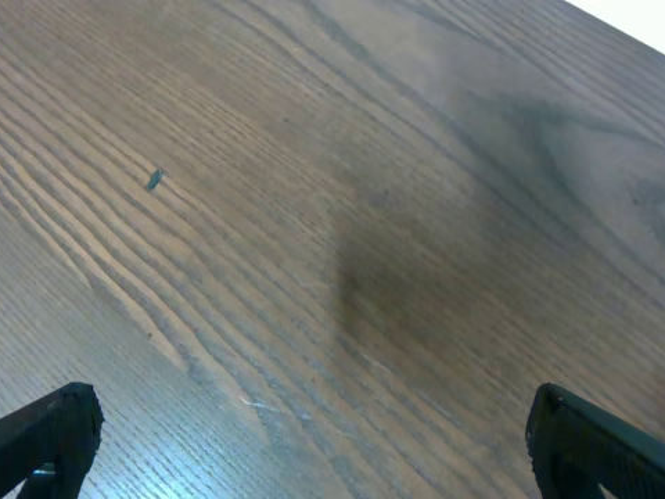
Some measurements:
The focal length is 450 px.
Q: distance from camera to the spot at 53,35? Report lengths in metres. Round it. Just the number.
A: 0.31
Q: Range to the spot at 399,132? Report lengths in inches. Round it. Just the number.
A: 12
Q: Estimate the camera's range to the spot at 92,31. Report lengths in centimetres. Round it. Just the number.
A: 32
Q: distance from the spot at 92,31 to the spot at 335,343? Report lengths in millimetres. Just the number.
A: 282
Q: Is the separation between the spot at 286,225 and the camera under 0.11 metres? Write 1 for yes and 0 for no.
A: 0
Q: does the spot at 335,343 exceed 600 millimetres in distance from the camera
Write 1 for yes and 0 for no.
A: 0
